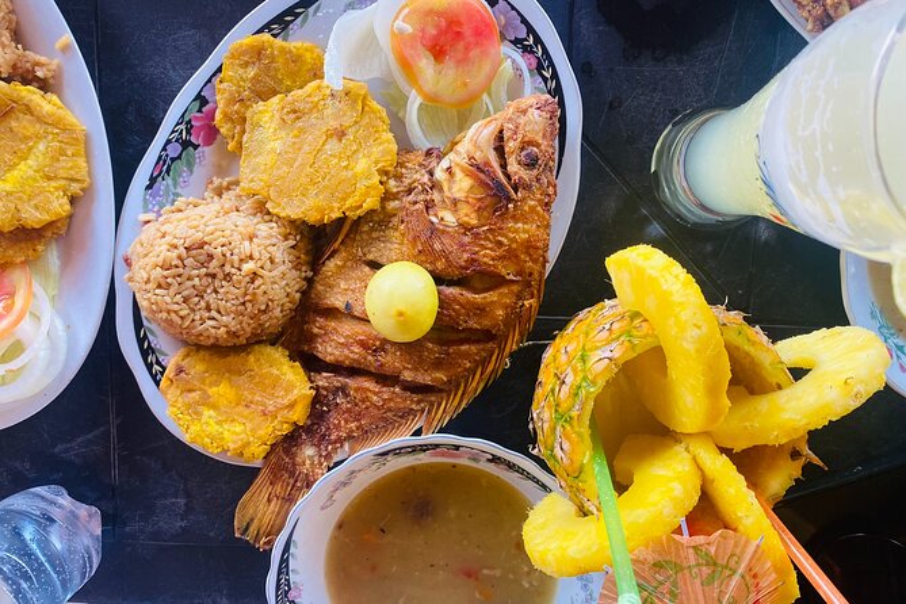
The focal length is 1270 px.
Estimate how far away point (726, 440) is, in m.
0.538
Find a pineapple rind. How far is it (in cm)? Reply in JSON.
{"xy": [595, 373], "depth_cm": 54.1}
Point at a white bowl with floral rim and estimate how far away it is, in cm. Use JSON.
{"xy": [875, 309], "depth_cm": 69.8}
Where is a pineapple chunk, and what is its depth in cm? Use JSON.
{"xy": [677, 339], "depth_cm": 51.8}
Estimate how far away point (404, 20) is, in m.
0.646
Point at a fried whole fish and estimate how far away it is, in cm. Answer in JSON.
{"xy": [476, 298], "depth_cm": 65.0}
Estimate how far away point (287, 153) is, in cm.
65.7
